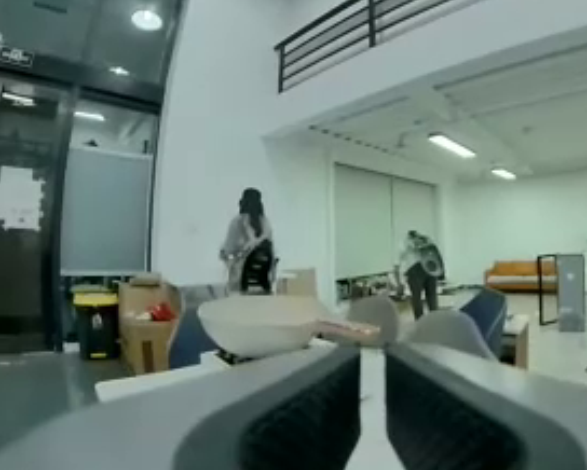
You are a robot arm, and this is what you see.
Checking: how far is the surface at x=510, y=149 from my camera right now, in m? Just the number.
4.21
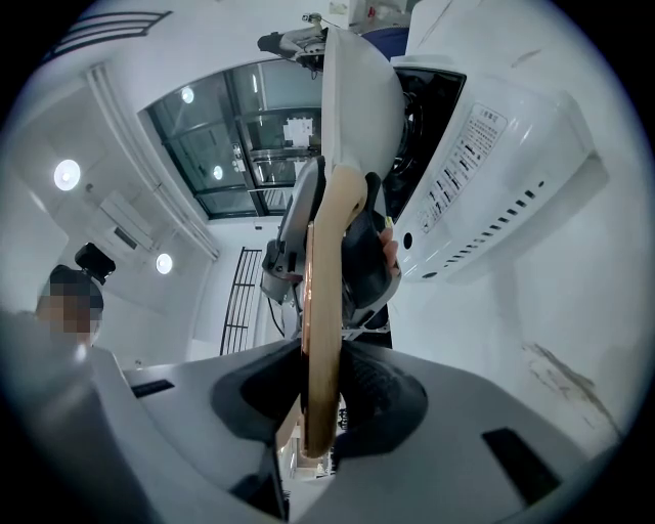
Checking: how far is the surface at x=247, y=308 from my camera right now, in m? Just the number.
4.02
